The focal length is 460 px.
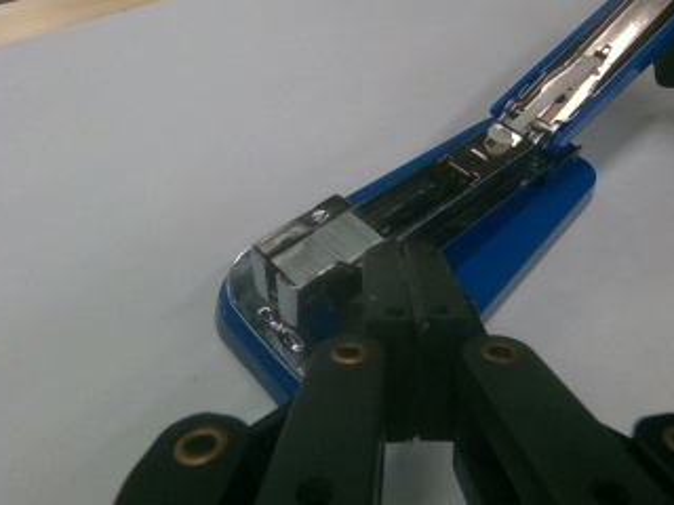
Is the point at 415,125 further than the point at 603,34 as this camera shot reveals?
Yes

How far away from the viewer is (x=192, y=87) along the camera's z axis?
0.200 metres

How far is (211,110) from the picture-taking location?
0.191 meters

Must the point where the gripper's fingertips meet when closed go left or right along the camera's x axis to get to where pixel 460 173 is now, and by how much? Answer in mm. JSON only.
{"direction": "right", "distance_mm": 20}

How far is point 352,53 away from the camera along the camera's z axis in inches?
8.78

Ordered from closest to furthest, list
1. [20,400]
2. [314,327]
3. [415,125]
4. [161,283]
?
[314,327] < [20,400] < [161,283] < [415,125]

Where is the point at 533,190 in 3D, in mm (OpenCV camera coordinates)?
(65, -20, 147)

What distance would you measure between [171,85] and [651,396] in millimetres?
209

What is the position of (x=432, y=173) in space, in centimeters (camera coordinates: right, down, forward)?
(2.6, -2.1, 12.3)

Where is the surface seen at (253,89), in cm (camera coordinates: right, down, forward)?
(-3.6, -7.1, 20.1)

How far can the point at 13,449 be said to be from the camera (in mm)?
107

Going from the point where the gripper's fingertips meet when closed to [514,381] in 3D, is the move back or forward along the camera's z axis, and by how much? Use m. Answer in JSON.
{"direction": "back", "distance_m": 0.051}

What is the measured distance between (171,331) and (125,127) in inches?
3.83

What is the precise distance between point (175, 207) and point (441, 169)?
89 millimetres

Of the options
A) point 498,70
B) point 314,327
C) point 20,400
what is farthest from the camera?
point 498,70

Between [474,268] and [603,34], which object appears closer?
[474,268]

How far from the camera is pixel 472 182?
0.408 ft

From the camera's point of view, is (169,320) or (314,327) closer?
(314,327)

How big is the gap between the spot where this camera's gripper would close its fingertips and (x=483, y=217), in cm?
4.0

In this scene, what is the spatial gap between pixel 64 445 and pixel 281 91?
0.154 metres

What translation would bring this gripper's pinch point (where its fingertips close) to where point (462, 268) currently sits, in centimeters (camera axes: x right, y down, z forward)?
(2.2, -0.3, 1.5)

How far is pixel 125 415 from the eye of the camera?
0.367 feet

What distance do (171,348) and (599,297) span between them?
12.6 centimetres

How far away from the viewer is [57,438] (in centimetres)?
10.8

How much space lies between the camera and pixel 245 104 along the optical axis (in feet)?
0.637

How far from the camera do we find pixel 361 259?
3.46 inches
